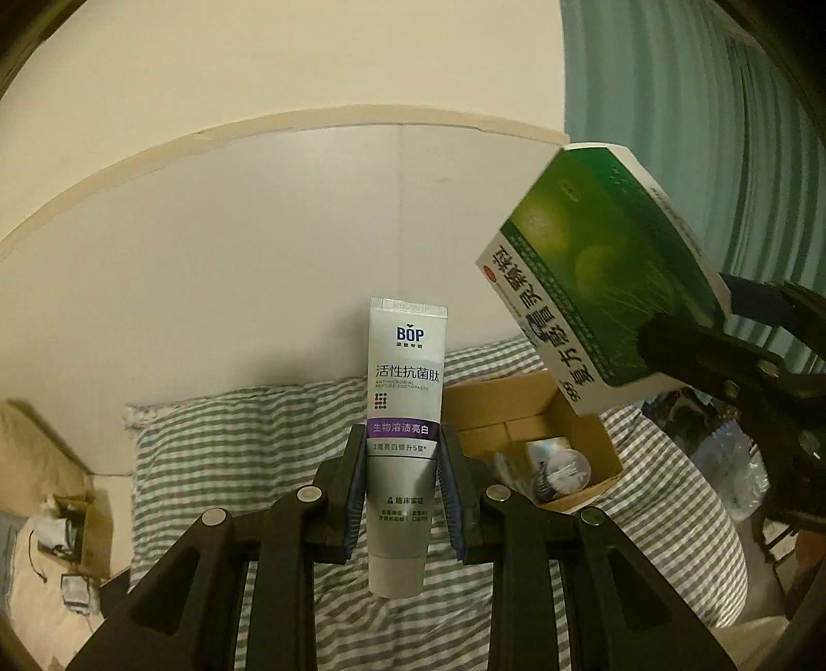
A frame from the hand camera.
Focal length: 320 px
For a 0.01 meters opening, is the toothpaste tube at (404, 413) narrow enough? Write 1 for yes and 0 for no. 0
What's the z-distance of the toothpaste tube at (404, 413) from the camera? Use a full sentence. From the viewpoint of this photo, the toothpaste tube at (404, 413) is 0.103 meters away.
